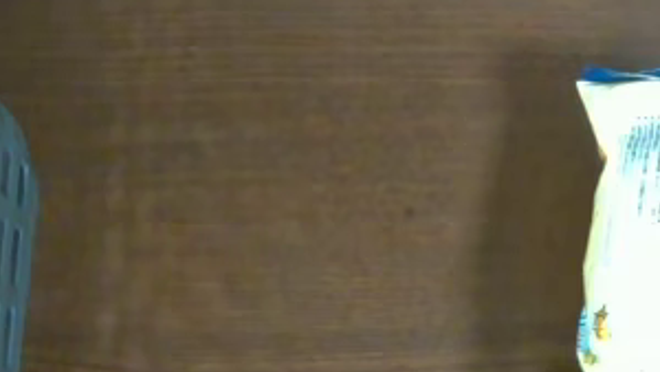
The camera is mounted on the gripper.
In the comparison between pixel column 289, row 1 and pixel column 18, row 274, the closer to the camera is pixel column 18, row 274.
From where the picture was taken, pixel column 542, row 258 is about 14.8 inches away.
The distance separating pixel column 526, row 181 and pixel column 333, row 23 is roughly 5.6 inches.
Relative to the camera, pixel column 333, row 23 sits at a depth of 16.3 inches.
